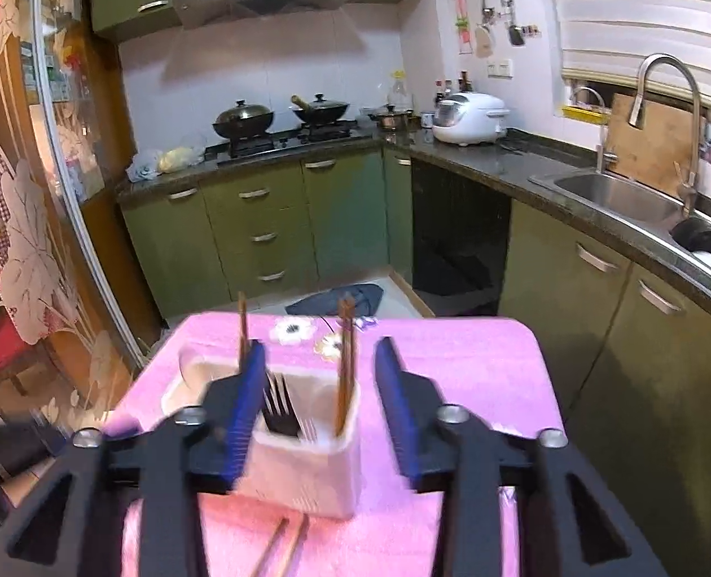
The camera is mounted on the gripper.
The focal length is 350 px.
<question>How far back from the lens is the pink tablecloth at column 460, row 390? Round it.</question>
<answer>about 0.41 m</answer>
<question>If I drew a straight line from the stove at column 285, row 137 to the dark counter at column 488, row 159, how long would it be? Round it.</question>
<answer>about 1.08 m</answer>
<question>Between the dark counter at column 488, row 159 and the white utensil holder at column 314, row 475, which is further from where the shot was taken?</question>
<answer>the dark counter</answer>
<question>How far apart, point to point, are the white utensil holder at column 314, row 475 and the pink tablecloth at column 460, row 390? Round it.</question>
<answer>about 0.25 m</answer>
